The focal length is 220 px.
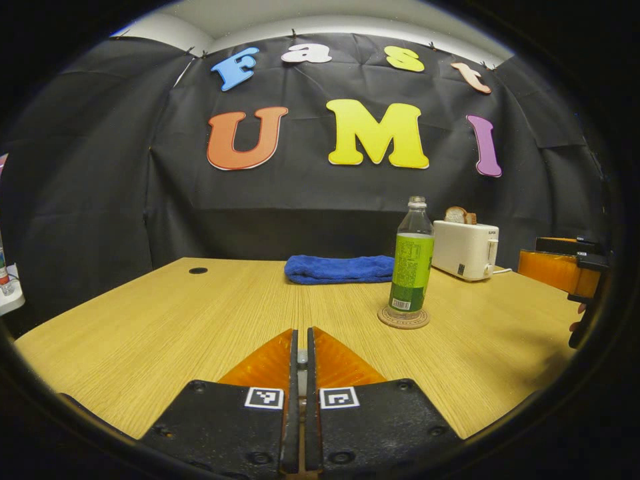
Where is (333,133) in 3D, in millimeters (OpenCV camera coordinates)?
(52, -400, 626)

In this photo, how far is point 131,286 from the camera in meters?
0.338

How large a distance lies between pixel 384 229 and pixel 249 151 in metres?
0.538

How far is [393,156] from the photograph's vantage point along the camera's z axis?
24.47 inches

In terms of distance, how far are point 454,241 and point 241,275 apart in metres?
0.575

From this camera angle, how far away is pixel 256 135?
0.640m

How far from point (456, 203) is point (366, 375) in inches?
29.45

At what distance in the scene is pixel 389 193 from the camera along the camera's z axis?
2.086ft

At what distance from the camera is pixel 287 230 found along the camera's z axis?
0.657 metres

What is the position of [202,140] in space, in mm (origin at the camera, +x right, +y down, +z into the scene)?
(-439, -439, 640)

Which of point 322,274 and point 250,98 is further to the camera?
point 250,98

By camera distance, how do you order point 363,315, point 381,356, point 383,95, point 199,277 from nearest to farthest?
point 381,356 → point 363,315 → point 199,277 → point 383,95

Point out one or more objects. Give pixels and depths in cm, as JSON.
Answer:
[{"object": "folded blue towel", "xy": [339, 269], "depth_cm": 51.7}, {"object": "round coaster", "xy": [405, 325], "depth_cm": 27.7}, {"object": "light wooden table", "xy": [155, 333], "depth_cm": 20.3}]

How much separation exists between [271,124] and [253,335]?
72.7cm

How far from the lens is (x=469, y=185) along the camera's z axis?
0.615 m

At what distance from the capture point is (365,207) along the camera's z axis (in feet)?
2.097

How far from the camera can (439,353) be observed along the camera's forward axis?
200 mm

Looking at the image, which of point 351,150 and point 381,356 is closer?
point 381,356
